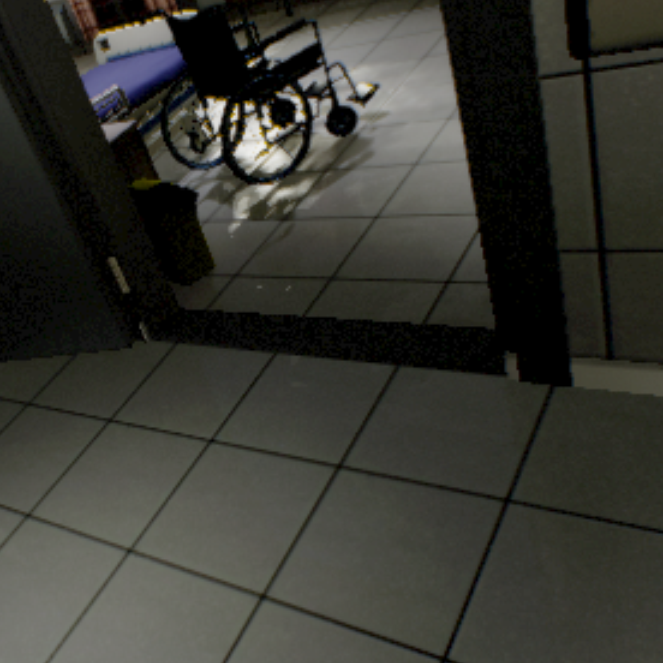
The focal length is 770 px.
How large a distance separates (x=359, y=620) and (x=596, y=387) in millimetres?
1017

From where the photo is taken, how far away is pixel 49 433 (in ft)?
9.62

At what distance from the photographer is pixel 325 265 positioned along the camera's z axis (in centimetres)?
346

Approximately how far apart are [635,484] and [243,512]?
106 centimetres

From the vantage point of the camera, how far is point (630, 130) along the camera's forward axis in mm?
1988

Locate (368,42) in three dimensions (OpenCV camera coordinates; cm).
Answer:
(21, -215, 593)

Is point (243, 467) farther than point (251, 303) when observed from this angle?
No

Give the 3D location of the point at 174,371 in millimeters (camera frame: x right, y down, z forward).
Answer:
(-662, 165, 3080)

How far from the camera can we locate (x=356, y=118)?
4.52 m

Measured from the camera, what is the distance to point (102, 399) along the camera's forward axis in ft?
9.96

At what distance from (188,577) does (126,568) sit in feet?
0.74

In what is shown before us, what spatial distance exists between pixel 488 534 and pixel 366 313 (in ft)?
3.80

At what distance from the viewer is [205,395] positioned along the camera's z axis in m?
2.90

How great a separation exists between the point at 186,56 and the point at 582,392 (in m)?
2.99

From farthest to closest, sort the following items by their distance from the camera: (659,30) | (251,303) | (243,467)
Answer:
(251,303) → (243,467) → (659,30)

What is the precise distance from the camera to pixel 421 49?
5439mm

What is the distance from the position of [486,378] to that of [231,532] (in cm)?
96

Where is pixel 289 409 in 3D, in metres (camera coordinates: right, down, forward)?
(-0.17, 0.28, 2.72)

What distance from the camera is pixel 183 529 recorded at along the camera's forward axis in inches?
93.0

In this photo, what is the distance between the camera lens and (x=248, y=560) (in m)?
2.21

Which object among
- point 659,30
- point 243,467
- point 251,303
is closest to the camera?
point 659,30
